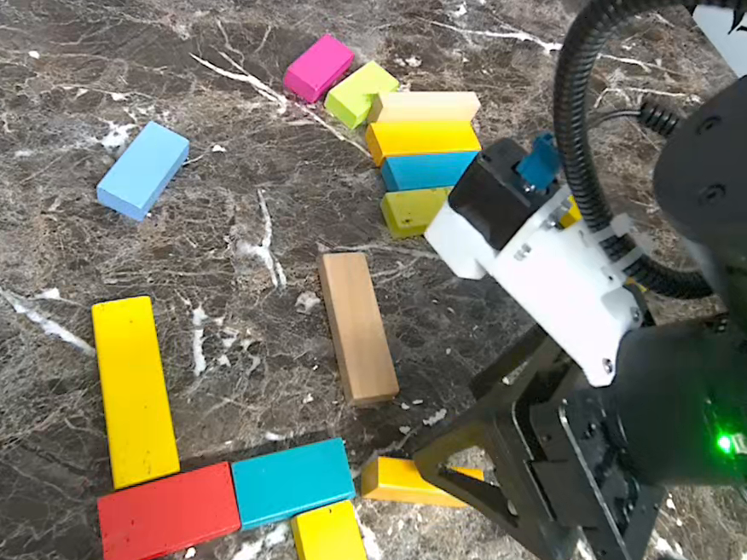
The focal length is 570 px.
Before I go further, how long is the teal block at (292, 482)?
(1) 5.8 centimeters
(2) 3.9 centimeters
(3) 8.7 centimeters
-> (1)
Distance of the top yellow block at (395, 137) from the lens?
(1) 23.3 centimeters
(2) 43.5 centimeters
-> (2)
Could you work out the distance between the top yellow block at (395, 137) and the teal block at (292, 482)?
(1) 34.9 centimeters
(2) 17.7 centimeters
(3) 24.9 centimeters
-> (3)
